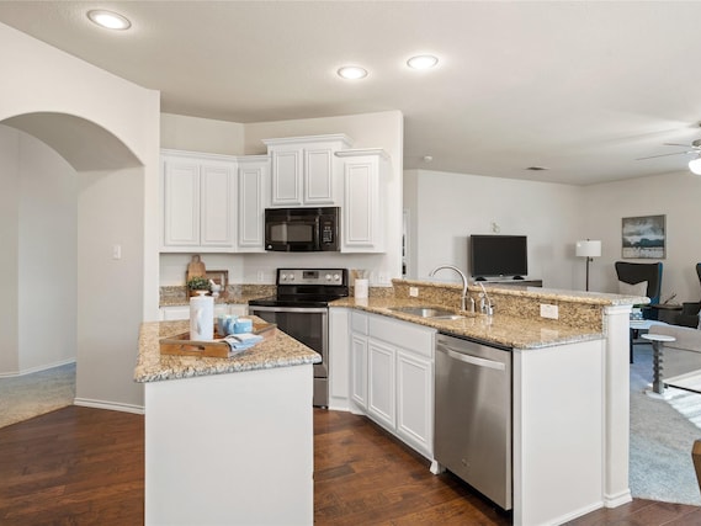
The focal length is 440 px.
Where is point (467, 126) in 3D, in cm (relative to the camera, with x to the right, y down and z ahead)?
(122, -143, 450)

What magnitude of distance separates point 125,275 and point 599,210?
7.92 meters

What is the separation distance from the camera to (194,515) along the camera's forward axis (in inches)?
59.7

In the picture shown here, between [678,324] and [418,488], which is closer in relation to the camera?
[418,488]

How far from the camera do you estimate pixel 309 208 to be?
3.91 metres

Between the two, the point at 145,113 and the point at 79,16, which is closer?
the point at 79,16

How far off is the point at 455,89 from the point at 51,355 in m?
4.93

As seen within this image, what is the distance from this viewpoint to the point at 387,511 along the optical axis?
2138 mm

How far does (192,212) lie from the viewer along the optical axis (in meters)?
3.93

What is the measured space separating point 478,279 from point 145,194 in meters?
5.27

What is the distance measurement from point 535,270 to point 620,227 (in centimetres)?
165

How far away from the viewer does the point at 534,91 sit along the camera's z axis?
3.51m

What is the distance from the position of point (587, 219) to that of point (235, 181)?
6982 mm

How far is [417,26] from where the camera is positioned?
8.20 feet

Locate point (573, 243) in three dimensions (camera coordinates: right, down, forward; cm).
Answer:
(431, -38, 828)

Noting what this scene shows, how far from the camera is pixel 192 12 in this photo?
94.8 inches

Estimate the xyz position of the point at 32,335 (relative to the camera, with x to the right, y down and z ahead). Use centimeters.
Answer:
(-331, 76, 464)

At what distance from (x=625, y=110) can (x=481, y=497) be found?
11.9 feet

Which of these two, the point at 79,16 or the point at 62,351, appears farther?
the point at 62,351

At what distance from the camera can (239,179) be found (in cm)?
410

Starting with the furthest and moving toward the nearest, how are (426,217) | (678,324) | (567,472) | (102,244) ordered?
1. (426,217)
2. (678,324)
3. (102,244)
4. (567,472)

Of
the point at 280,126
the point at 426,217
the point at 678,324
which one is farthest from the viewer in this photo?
the point at 426,217

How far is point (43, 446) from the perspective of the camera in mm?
2890
